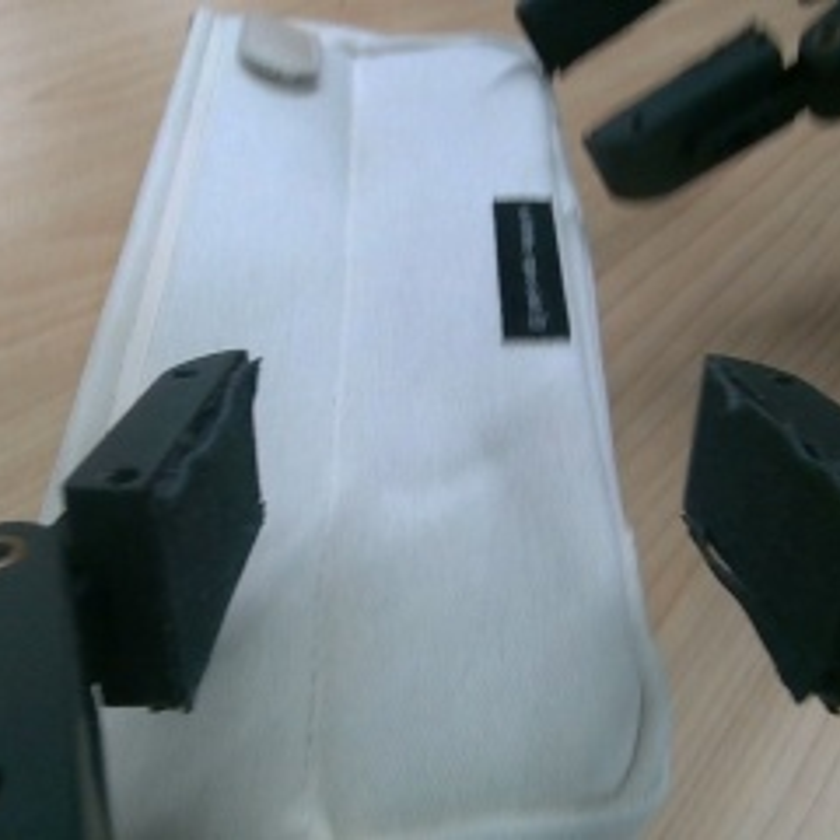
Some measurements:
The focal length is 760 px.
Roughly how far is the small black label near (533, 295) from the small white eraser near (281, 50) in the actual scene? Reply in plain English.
About 97 mm.
